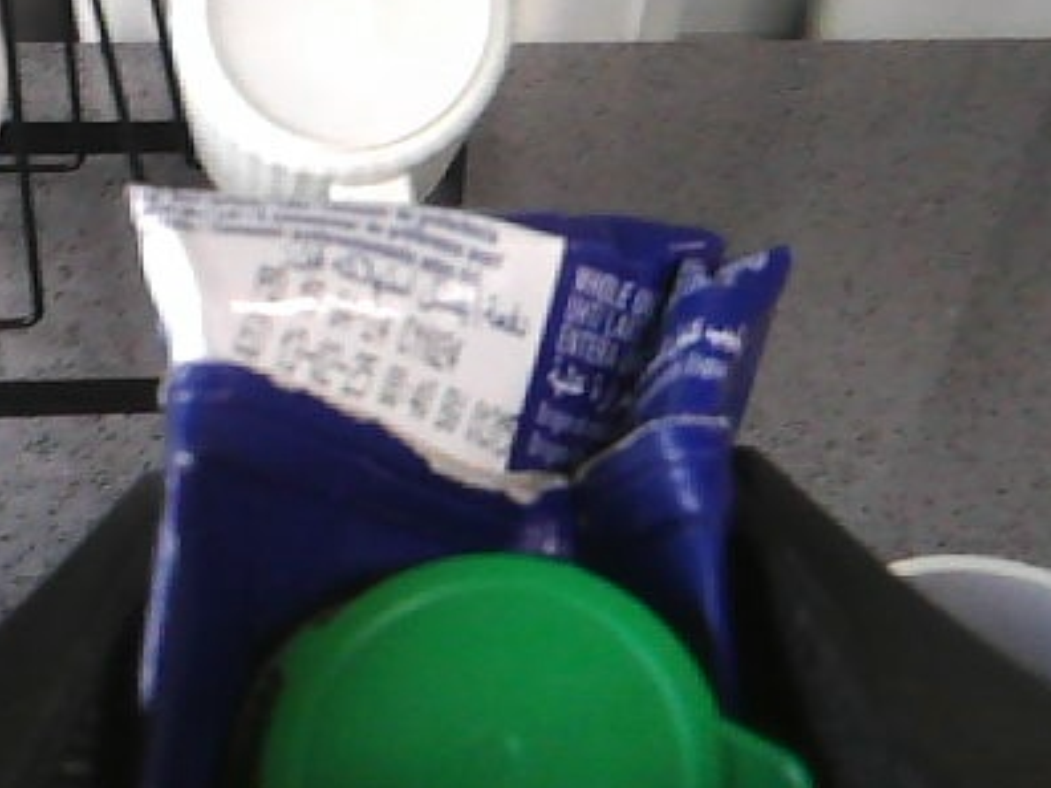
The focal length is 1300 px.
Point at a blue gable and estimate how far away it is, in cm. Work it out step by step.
Location: (433, 433)
Endpoints: (161, 546), (724, 539)
Apparent size = sqrt((724 - 161)^2 + (546 - 539)^2) = 563 px
Real size ≈ 4.0 cm
Distance from the camera = focal length * real size / apparent size = 1300 * 4.0 / 563 = 9.2 cm
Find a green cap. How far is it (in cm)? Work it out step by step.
Location: (497, 733)
Endpoints: (256, 730), (752, 730)
Apparent size = 752 - 256 = 496 px
Real size ≈ 3.2 cm
Distance from the camera = focal length * real size / apparent size = 1300 * 3.2 / 496 = 8.4 cm
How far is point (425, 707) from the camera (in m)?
0.082
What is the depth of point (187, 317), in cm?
9.4
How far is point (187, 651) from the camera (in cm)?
8.8
